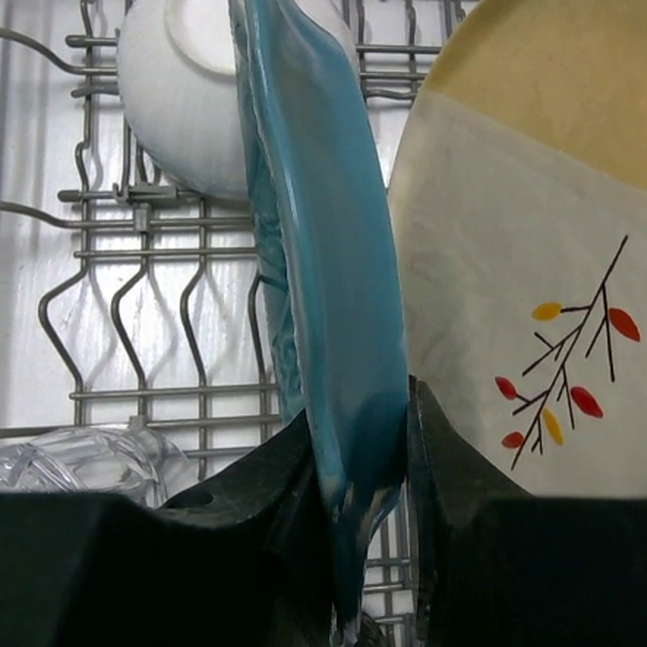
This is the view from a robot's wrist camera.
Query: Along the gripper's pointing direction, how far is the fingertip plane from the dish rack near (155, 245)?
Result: roughly 13.7 centimetres
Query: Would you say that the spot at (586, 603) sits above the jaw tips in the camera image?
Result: no
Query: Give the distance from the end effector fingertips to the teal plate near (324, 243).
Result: roughly 6.1 centimetres
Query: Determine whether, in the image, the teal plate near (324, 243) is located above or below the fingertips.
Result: above
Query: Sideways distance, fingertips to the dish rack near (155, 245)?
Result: 11.9 centimetres left
